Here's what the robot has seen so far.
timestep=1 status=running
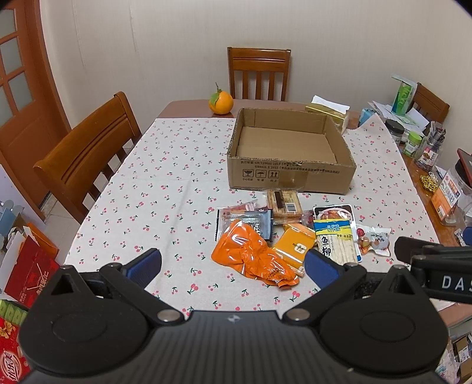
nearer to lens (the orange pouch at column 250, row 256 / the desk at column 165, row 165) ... The orange pouch.
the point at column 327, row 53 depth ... 108.7cm.
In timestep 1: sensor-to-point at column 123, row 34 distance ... 107.2cm.
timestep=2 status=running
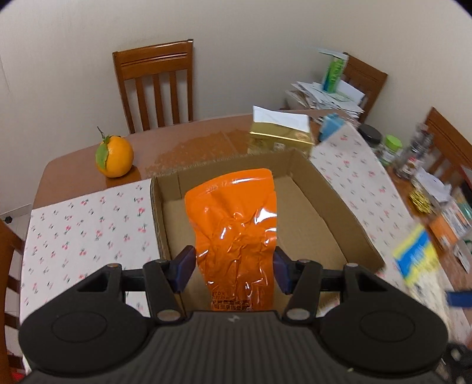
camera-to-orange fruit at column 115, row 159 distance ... 36.1cm.
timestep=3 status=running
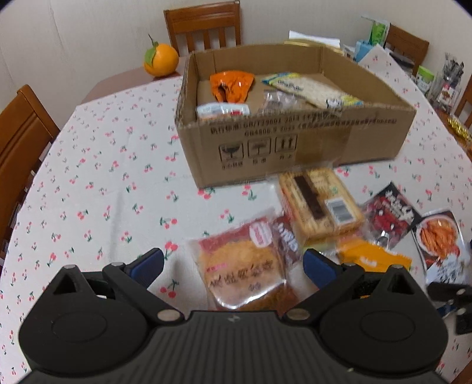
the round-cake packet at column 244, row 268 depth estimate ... 14.4cm.
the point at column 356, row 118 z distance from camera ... 16.8cm.
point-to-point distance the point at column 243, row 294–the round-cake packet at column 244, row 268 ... 1.8cm.
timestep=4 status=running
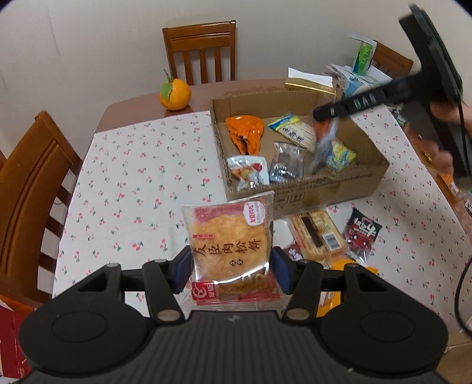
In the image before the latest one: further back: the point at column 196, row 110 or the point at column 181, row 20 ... The point at column 181, row 20.
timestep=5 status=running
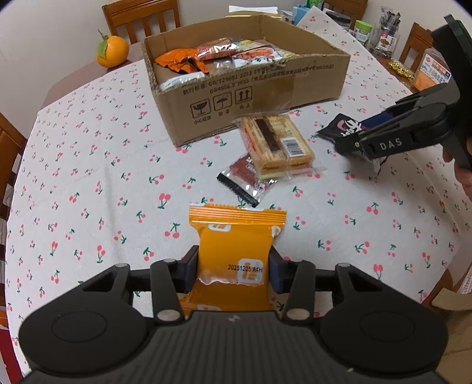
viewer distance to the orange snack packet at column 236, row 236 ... 14.3cm.
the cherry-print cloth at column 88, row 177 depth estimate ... 22.9cm.
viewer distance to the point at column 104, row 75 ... 37.5cm.
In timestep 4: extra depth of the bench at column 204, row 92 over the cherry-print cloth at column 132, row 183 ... 21.2cm.
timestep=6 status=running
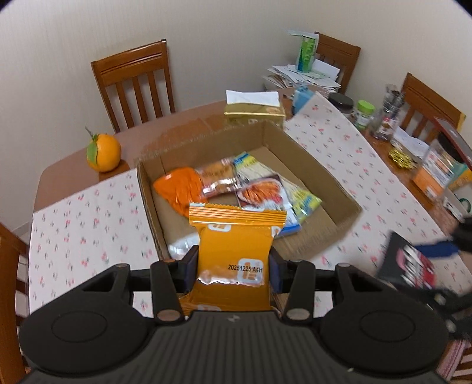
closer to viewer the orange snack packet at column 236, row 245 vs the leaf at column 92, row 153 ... The orange snack packet.
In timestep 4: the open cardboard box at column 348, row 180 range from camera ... 27.8cm.
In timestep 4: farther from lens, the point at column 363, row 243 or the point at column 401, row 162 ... The point at column 401, row 162.
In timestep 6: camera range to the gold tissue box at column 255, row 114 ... 44.4cm.
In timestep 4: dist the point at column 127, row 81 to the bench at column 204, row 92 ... 82.8cm.
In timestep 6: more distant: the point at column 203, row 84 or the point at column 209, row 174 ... The point at column 203, row 84.
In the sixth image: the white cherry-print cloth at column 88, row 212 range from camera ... 35.1cm.
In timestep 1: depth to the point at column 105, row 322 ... 4.9cm.
